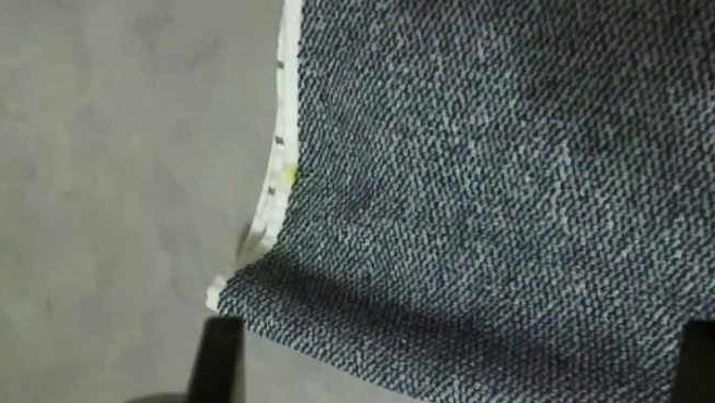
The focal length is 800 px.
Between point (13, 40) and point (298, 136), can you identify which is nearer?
point (298, 136)

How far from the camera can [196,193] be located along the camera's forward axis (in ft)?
1.427

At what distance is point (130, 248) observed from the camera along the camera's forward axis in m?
0.461

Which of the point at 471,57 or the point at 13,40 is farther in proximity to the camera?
the point at 13,40

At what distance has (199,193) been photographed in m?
0.434

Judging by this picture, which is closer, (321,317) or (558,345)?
(558,345)

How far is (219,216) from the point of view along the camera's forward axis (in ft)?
1.412

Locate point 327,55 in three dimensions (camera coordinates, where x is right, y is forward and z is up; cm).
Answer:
(-1.4, 36.3, 6.5)

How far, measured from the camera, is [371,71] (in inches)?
13.93

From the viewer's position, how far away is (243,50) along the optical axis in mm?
410

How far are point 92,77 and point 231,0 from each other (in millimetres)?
104

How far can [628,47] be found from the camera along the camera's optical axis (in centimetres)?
31.1

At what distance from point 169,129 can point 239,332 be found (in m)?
0.312

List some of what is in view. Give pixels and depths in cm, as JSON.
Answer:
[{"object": "raised ridge", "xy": [358, 351], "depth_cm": 37.0}]

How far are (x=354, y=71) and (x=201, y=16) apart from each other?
10.6 cm

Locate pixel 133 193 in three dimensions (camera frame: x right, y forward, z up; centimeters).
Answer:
(-12.9, 45.5, 0.4)

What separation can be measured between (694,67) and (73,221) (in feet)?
1.148

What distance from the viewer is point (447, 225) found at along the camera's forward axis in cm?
35.5
